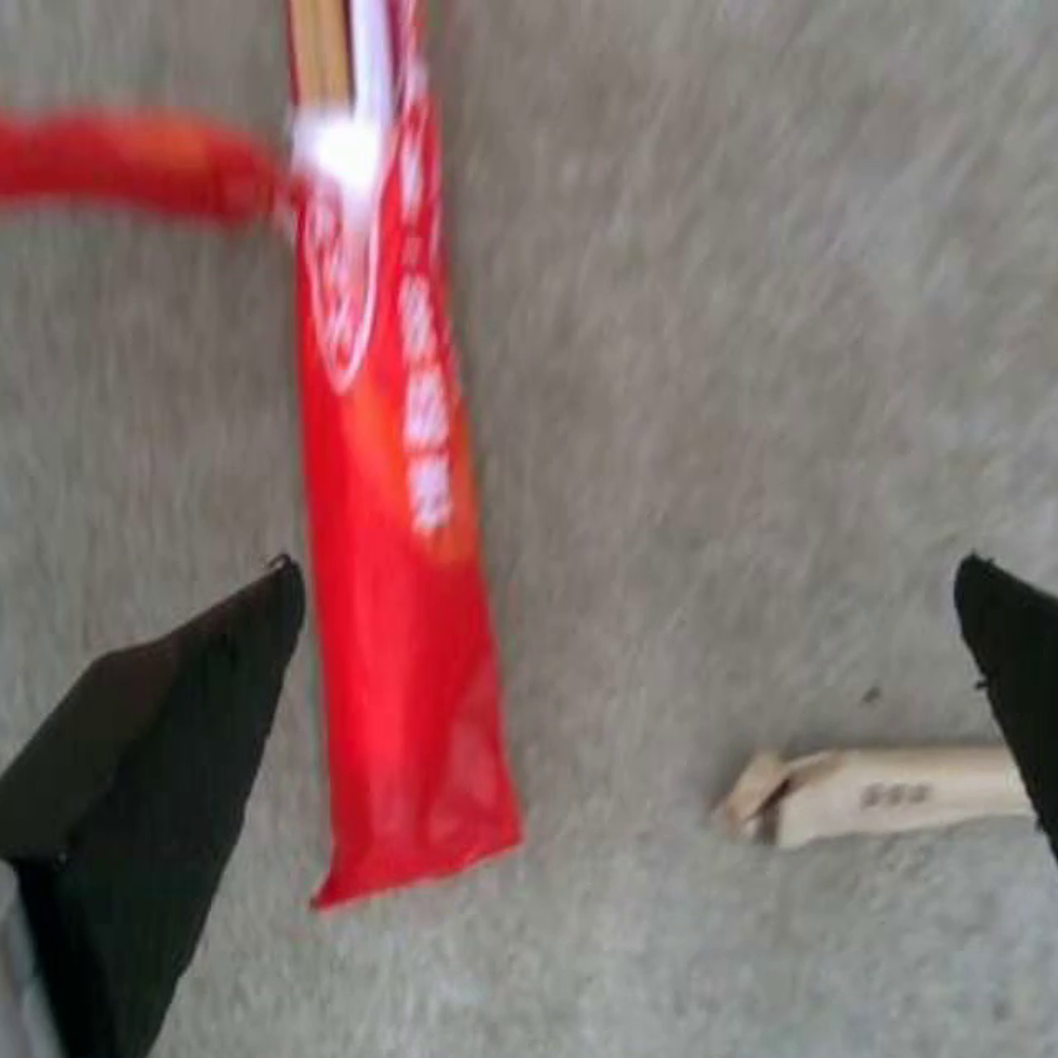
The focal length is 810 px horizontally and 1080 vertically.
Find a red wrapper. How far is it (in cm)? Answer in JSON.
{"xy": [421, 786], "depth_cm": 18.8}
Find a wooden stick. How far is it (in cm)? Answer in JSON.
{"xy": [883, 789], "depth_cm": 20.7}
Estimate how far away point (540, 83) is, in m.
0.200
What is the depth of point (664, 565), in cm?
21.2
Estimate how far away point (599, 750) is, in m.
0.214
